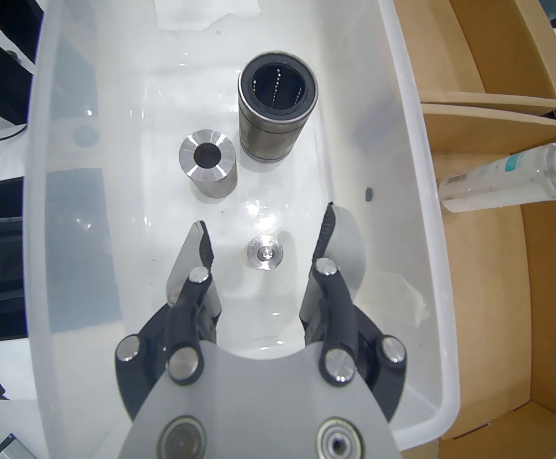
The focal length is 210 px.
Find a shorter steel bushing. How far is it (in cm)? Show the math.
Location: (209, 162)
Endpoints: (181, 167), (235, 161)
Apparent size = √((235 - 181)² + (167 - 161)²) = 54 px
Actual size ≈ 3.6 cm
Depth = focal length · actual size / apparent size = 210 · 3.6 / 54 = 14.0 cm
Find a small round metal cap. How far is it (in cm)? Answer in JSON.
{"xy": [265, 253], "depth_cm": 18.4}
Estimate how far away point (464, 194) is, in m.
0.18
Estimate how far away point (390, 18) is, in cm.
11.1
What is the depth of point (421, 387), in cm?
11.0
